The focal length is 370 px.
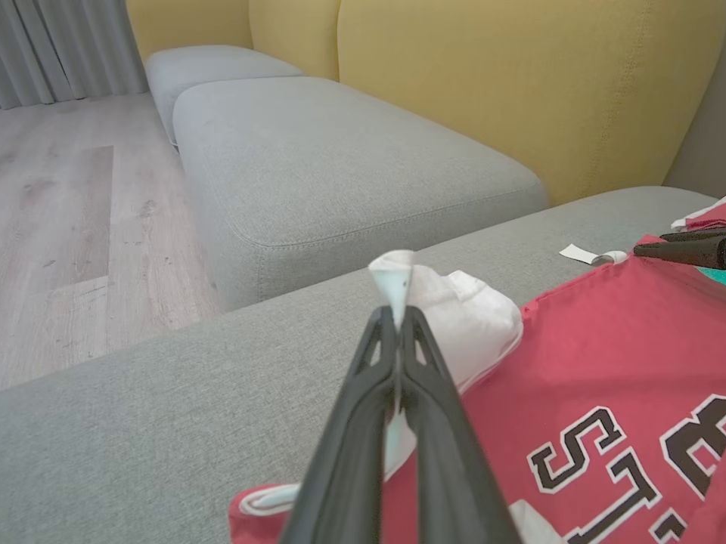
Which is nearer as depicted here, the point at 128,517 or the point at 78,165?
the point at 128,517

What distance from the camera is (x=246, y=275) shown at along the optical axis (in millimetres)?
489

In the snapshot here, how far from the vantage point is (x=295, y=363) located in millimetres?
257

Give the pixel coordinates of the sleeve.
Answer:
(463,317)

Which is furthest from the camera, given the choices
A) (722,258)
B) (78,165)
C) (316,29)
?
(78,165)

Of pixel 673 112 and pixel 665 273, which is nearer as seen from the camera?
pixel 665 273

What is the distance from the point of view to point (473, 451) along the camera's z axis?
61 mm

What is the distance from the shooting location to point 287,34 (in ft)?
5.687

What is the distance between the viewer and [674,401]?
20.1 centimetres

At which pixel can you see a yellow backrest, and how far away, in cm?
(516, 84), 72.1 cm

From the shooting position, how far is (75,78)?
2695 millimetres

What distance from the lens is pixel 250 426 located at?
0.216 meters

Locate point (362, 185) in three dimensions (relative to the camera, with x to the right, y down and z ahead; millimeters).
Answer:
(0, -128, 555)

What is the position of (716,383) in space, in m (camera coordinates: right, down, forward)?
(0.225, 0.071, 0.208)

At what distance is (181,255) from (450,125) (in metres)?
0.798

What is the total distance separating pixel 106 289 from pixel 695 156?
4.461 ft

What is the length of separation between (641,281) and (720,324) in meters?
0.066

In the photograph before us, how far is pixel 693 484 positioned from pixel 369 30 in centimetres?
133.2

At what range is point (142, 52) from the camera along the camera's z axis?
219.3 centimetres
